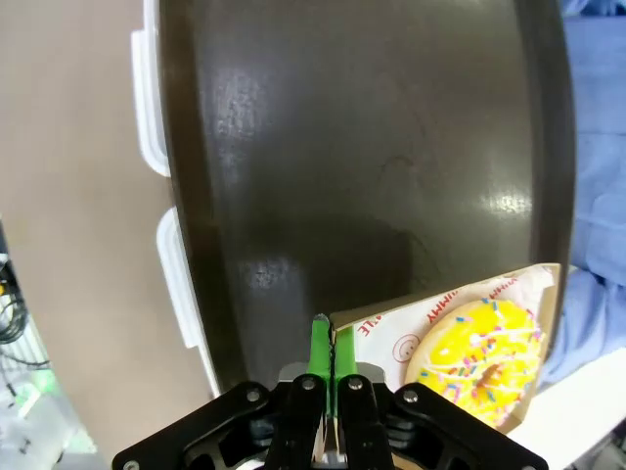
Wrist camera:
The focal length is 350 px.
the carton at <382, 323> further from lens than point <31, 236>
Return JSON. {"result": false}
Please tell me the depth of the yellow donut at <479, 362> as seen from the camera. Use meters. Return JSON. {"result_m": 0.158}
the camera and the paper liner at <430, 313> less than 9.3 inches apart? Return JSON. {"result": true}
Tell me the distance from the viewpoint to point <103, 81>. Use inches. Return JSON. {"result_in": 13.4}
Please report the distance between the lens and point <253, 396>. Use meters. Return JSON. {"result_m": 0.098}
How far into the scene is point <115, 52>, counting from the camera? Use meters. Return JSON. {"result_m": 0.333}
